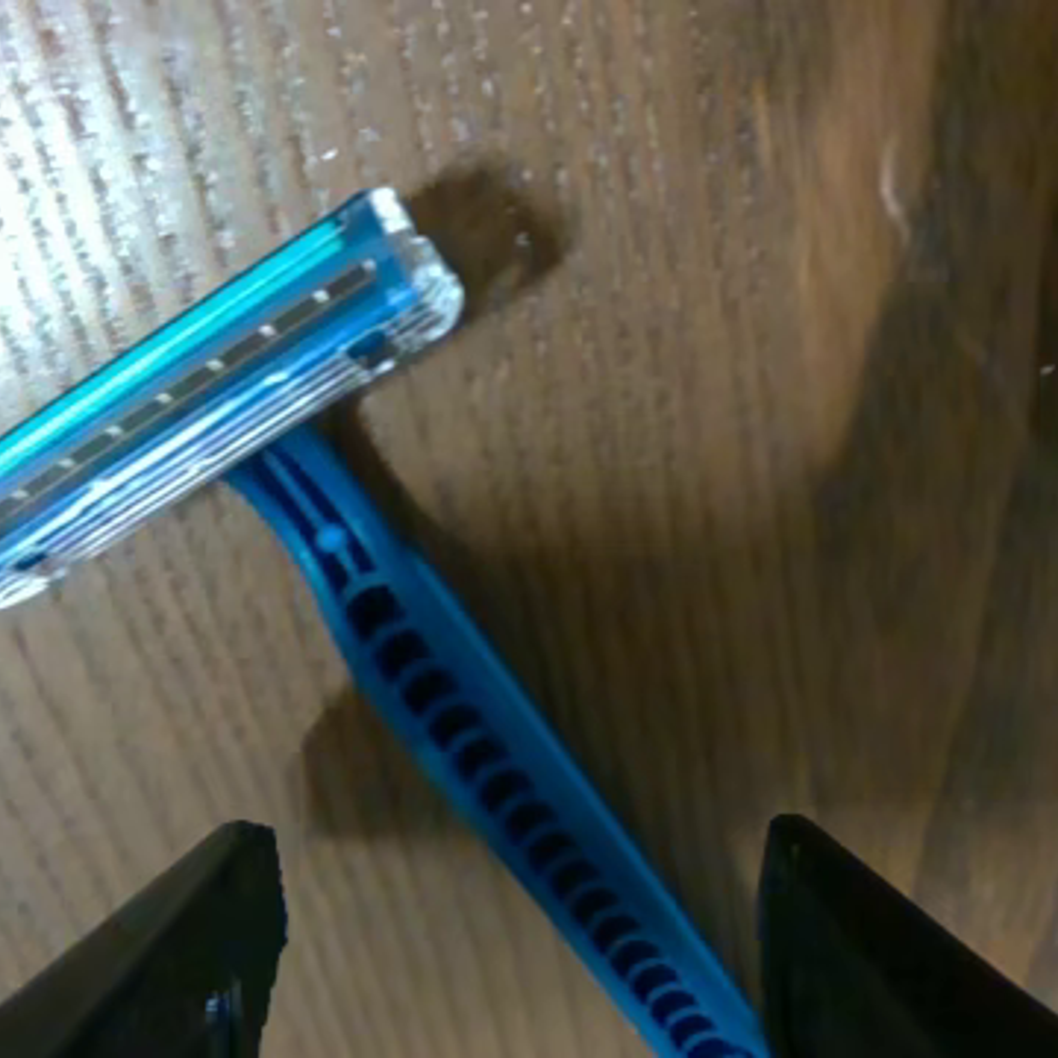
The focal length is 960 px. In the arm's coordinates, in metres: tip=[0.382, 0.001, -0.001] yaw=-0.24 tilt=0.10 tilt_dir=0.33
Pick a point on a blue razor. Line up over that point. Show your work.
Blue razor: pixel (198, 407)
Spot straight below the gripper: (485, 858)
Offset right in the image ~ -0.021 m
Offset up in the image ~ 0.048 m
Image right, in the arm's axes = (cos(yaw), sin(yaw)) = (cos(-0.24), sin(-0.24)) = (0.971, -0.238)
Image up, in the arm's axes = (-sin(yaw), cos(yaw)) = (0.238, 0.971)
Move = offset right * image right + offset up * image up = -0.021 * (0.971, -0.238) + 0.048 * (0.238, 0.971) = (-0.009, 0.052) m
Target = tip + move = (0.382, 0.001) + (-0.009, 0.052) = (0.373, 0.053) m
Length of the move = sqrt((-0.009)**2 + 0.052**2) = 0.053 m
Lined up before the move (within 0.02 m)? 0.053 >= 0.02, so no
